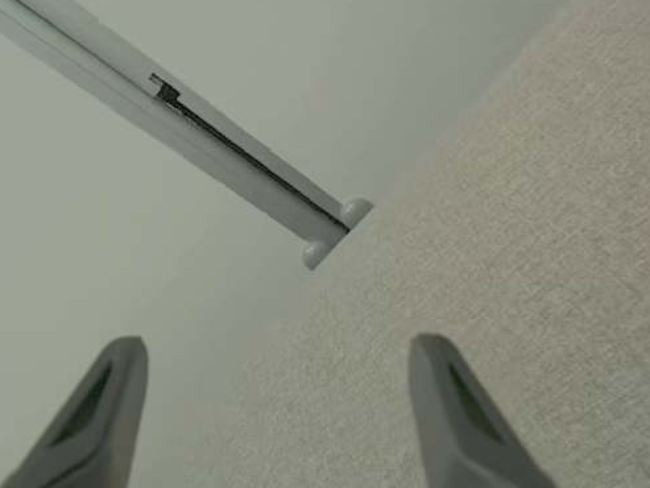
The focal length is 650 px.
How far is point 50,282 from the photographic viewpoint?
755 millimetres

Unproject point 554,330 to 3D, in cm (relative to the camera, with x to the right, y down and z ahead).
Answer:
(8.0, 3.1, 23.7)

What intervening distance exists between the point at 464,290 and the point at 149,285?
0.56 metres

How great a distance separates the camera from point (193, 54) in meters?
0.65

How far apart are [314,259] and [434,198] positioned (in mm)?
427

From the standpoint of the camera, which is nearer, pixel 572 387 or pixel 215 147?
pixel 572 387

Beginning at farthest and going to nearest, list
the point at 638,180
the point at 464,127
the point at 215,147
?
the point at 215,147 > the point at 464,127 > the point at 638,180

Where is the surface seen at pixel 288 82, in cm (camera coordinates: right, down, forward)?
(-3.9, -16.8, 68.6)

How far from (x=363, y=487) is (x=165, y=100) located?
51.8 cm

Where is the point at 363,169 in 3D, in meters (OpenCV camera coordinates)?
(0.042, -0.083, 0.752)

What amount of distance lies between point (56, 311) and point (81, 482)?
2.504 ft

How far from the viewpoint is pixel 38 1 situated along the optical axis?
603 mm

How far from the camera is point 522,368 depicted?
0.24 m

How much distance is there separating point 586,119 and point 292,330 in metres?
0.21

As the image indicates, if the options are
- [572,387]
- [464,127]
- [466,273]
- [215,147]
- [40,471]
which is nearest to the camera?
[40,471]

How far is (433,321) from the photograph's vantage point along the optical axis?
29.4 centimetres

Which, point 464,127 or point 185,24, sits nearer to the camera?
point 464,127

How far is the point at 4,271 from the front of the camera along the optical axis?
0.74 metres

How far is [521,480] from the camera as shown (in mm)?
77

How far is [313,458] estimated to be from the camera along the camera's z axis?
303 mm

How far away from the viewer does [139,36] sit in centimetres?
63.6

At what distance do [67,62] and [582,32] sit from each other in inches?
19.09

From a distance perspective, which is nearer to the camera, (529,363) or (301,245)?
(529,363)
